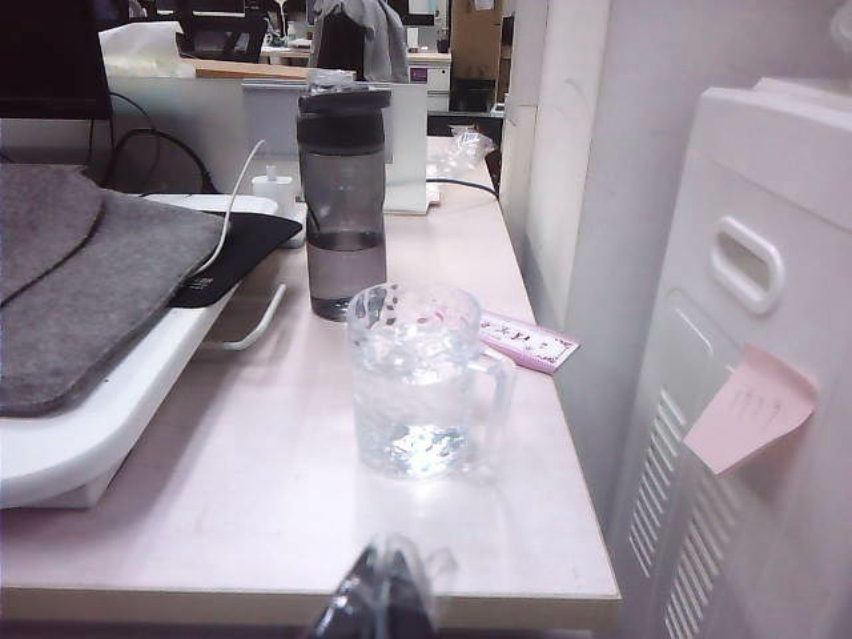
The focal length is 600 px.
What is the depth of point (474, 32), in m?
3.486
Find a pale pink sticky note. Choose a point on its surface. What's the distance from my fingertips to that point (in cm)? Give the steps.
Where the fingertips would meet: pixel (378, 563), depth ≈ 9.5 cm
Pale pink sticky note: pixel (748, 412), depth ≈ 34.9 cm
Forward = object depth - fingertip depth = 34.9 - 9.5 = 25.4 cm
Right of the fingertips ≈ 18.8 cm
Down from the fingertips ≈ 1.4 cm
Distance = sqrt(forward^2 + right^2 + down^2) = sqrt(25.4^2 + 18.8^2 + 1.4^2) = 31.6 cm
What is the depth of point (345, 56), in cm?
278.0
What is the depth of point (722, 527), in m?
0.404
